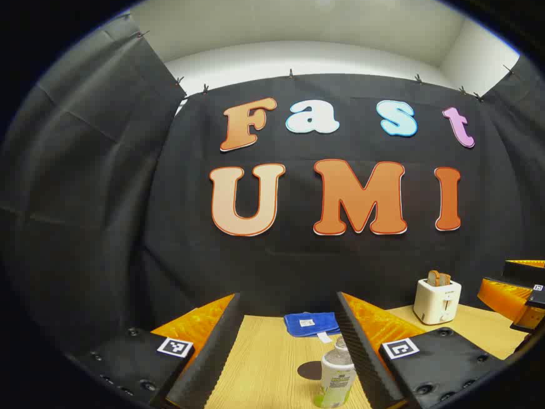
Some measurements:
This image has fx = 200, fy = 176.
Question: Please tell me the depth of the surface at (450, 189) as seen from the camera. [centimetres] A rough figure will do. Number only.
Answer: 61

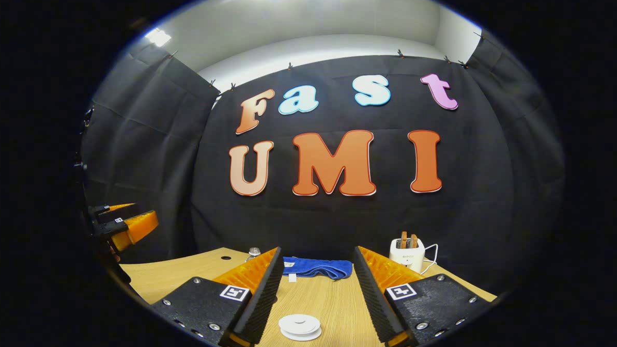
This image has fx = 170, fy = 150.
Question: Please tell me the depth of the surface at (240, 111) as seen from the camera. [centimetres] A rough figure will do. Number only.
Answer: 94

